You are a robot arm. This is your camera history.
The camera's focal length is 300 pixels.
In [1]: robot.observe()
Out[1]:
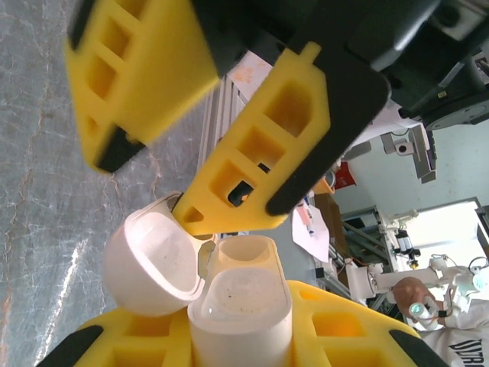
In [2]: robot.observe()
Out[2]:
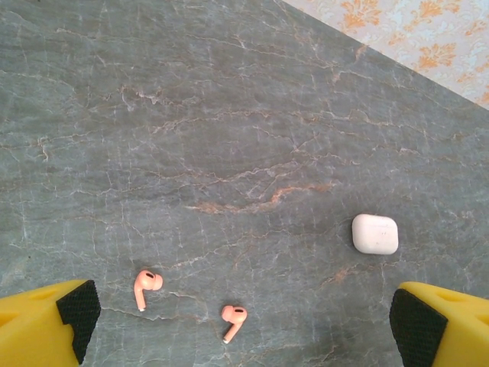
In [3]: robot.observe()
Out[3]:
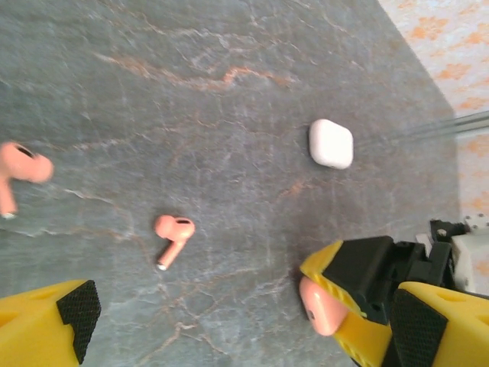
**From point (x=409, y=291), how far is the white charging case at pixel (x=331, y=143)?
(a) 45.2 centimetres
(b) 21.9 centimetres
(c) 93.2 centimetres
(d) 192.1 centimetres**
b

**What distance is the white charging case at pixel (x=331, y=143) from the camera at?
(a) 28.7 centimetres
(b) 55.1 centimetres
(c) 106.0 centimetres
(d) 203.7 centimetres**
a

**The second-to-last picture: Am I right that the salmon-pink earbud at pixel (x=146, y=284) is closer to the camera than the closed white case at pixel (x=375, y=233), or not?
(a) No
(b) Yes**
b

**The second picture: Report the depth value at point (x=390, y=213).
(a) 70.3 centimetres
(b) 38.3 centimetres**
b

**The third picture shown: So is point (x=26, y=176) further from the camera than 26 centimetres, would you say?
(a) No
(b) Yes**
a

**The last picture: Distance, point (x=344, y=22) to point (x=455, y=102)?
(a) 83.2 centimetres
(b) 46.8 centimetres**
b

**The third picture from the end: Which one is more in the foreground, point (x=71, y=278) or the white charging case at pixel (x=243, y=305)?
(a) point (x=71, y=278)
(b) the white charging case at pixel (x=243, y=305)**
b

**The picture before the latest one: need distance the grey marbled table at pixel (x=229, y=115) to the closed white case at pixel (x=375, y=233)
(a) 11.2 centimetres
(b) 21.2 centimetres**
b

